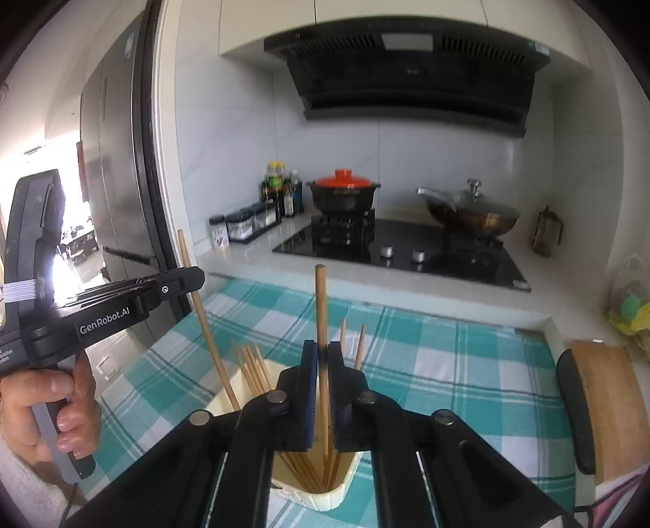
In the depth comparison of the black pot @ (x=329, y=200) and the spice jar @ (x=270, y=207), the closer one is the black pot.
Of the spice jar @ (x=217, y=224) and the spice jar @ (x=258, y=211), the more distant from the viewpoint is the spice jar @ (x=258, y=211).
